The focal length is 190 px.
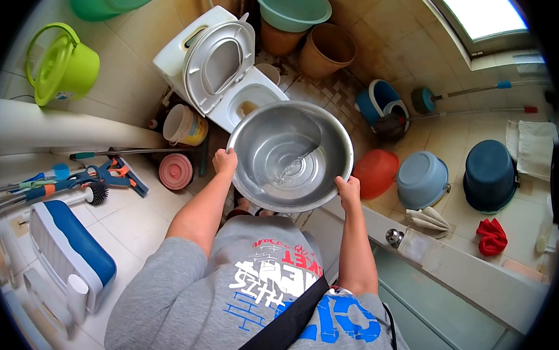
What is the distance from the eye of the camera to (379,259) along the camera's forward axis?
0.597 meters

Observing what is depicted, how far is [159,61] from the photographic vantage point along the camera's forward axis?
0.503m

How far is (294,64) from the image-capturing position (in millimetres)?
1316

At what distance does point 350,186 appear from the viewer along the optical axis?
1.742ft

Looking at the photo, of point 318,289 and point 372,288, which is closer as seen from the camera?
point 318,289

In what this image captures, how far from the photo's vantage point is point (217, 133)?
1277 millimetres

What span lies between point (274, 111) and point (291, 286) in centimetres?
59.5

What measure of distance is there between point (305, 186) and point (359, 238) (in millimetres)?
298

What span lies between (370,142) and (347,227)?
51.33 inches

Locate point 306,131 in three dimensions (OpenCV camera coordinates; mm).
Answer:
(105, -169, 726)

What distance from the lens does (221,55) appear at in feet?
2.155

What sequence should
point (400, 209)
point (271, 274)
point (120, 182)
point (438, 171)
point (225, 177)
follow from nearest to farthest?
point (271, 274)
point (225, 177)
point (120, 182)
point (438, 171)
point (400, 209)

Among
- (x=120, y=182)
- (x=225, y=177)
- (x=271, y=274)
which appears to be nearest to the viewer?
(x=271, y=274)

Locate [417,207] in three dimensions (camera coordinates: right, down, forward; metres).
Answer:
(0.714, 0.159, 0.798)

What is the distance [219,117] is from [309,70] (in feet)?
2.392

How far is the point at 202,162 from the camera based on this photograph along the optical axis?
1202 millimetres

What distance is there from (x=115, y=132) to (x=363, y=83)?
69.69 inches

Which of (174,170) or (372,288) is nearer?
(372,288)

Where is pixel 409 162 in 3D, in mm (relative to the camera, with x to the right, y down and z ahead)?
(697, -70, 861)

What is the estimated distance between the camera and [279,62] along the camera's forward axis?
127.6 cm

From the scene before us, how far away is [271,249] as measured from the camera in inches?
14.57

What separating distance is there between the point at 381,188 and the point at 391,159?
0.215m

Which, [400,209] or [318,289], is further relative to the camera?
[400,209]
